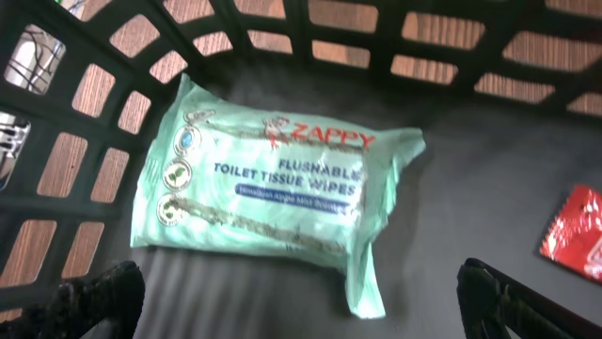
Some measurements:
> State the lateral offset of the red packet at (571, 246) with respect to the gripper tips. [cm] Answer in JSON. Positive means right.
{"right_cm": 11.5}
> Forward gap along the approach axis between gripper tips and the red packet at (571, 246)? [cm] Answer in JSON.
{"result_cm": 3.0}
